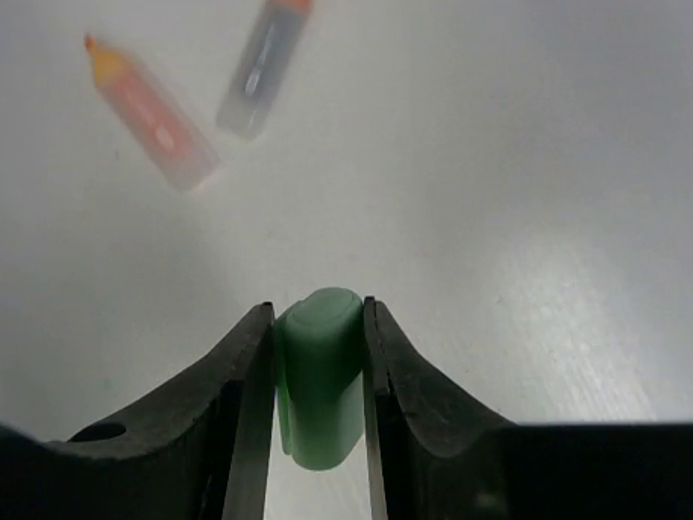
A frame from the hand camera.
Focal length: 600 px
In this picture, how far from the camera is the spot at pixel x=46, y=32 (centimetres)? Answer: Depth: 33.2 cm.
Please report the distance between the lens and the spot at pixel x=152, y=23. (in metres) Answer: Its depth is about 0.329 m.
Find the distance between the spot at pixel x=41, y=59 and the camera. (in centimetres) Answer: About 33.2 cm.
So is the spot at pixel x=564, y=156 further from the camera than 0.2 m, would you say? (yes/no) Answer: yes
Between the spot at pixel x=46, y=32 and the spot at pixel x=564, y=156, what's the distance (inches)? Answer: 11.7 in
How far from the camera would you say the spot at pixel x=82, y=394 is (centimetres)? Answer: Somewhere near 32.2 cm.
